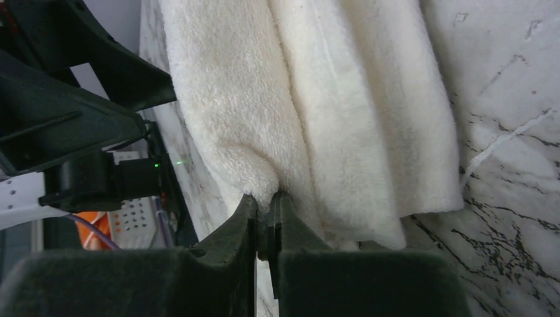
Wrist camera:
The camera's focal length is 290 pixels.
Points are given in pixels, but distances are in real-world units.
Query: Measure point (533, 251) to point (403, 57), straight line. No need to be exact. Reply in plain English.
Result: Point (403, 57) lies at a distance from point (533, 251) of about 3 inches.
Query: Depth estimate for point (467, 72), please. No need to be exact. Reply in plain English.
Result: Point (467, 72) is at a depth of 4 inches.
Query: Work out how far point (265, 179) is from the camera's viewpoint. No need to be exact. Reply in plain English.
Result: Relative to the camera, point (265, 179) sits at a depth of 5 inches.
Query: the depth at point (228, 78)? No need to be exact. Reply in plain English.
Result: The estimated depth of point (228, 78) from the camera is 5 inches.
